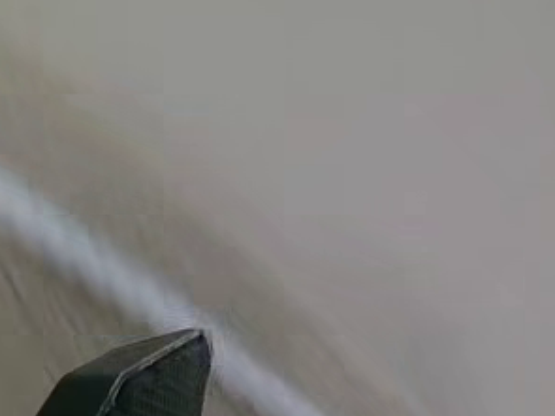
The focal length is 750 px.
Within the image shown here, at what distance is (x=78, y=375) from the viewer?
3.15 inches

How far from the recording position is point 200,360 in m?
0.103

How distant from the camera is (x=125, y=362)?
3.33 inches

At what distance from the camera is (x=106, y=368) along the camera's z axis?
0.268 feet

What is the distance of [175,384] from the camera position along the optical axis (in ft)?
0.303
